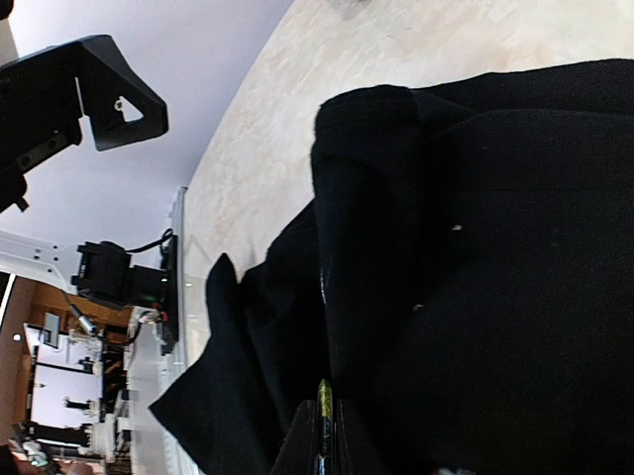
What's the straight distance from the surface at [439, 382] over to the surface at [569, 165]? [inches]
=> 3.3 in
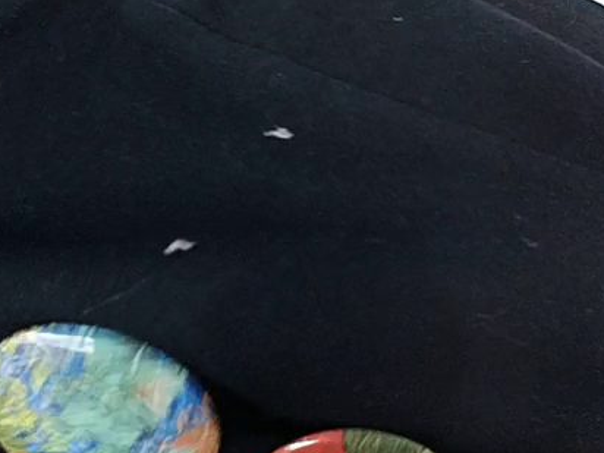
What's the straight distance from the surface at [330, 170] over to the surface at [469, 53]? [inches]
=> 1.6 in
